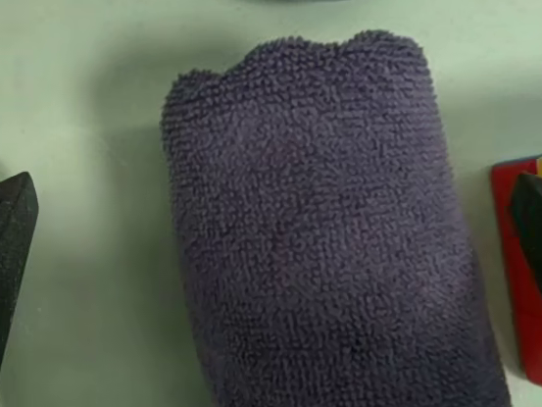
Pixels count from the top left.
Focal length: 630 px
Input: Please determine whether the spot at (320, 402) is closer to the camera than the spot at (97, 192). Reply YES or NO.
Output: YES
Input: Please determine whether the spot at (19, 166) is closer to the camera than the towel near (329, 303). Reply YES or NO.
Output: NO
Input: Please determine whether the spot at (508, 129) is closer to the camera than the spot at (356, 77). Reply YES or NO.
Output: NO
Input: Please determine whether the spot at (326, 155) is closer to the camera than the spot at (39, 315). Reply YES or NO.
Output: YES
